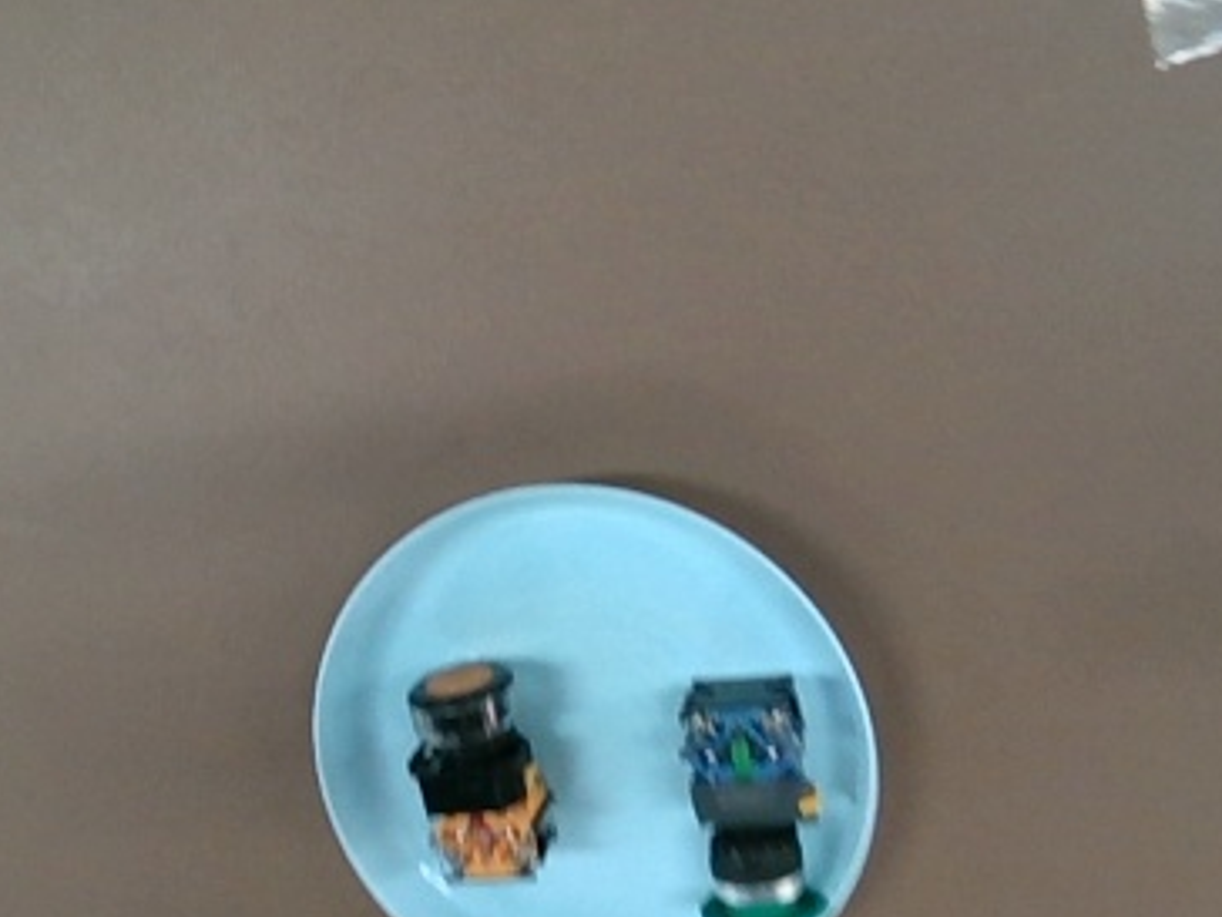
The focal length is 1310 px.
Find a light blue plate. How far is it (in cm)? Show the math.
Location: (609, 592)
Edges: (338, 625), (854, 883)
Apparent span = sqrt((854 - 338)^2 + (883 - 625)^2) = 577 px
Physical span: about 18.6 cm
Distance = focal length * physical span / apparent span = 1310 * 18.6 / 577 = 42.2 cm
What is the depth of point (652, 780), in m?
0.43
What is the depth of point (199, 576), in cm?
45.4
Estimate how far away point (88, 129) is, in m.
0.41
